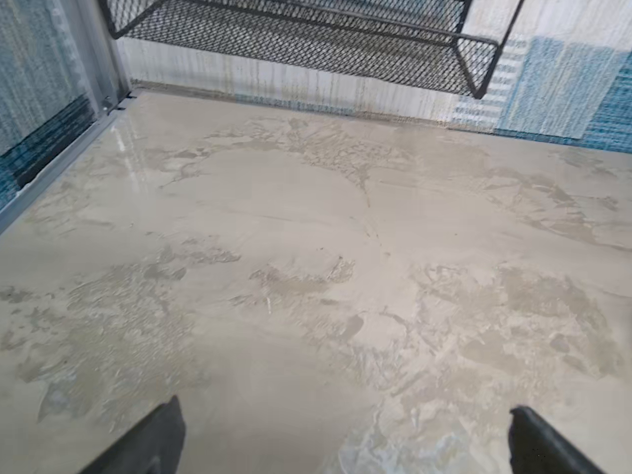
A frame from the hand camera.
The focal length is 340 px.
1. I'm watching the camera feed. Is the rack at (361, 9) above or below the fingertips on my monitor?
above
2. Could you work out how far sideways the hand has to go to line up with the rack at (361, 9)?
0.9 in right
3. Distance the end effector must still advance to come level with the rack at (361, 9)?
approx. 14.2 in
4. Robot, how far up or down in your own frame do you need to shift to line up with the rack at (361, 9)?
5.0 in up
